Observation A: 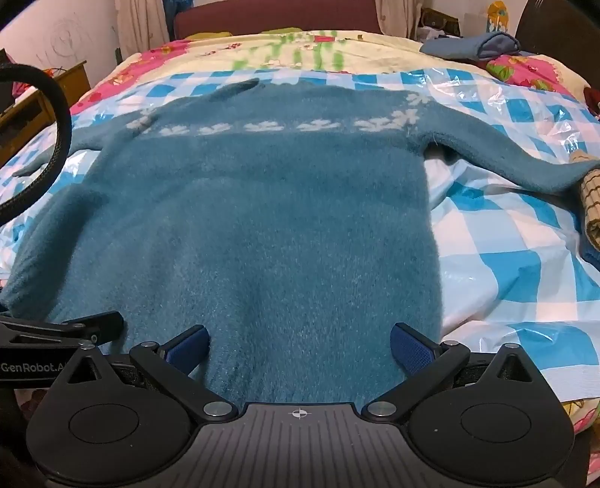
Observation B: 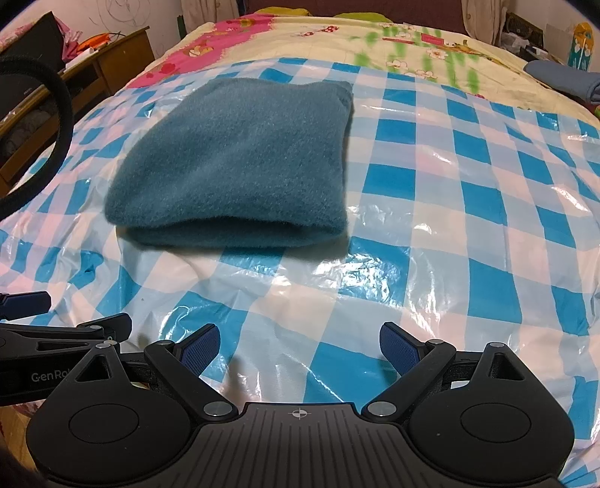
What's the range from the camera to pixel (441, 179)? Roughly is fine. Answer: 28 cm
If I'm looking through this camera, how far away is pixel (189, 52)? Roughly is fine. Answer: 68 cm
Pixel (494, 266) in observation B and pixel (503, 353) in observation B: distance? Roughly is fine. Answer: 18 cm
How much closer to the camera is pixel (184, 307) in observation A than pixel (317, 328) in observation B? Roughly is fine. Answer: 3 cm
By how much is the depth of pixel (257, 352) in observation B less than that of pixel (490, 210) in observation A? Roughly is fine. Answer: 5 cm
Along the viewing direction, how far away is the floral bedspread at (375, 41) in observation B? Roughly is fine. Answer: 51 cm
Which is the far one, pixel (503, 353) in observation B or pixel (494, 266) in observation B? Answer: pixel (494, 266) in observation B
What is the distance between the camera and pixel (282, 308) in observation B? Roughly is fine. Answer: 21 cm
